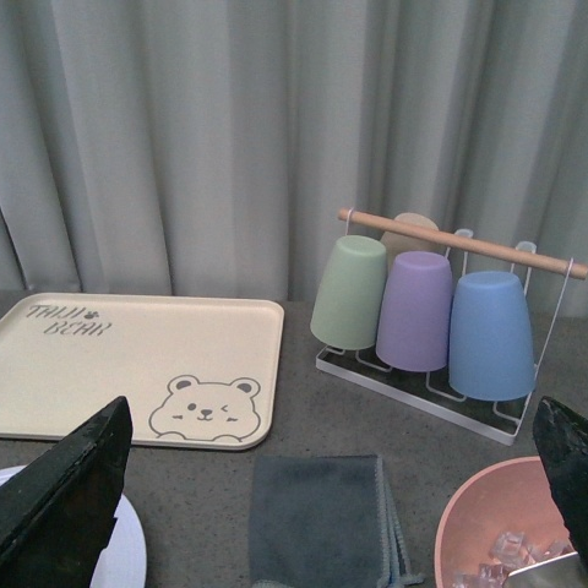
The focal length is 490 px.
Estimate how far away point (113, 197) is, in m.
0.65
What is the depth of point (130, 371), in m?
0.58
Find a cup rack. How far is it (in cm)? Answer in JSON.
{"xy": [428, 392], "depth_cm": 53.7}
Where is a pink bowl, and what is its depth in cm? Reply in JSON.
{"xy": [516, 480], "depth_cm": 34.5}
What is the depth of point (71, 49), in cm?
54.8
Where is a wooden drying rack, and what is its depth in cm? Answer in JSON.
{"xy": [570, 268], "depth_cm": 43.2}
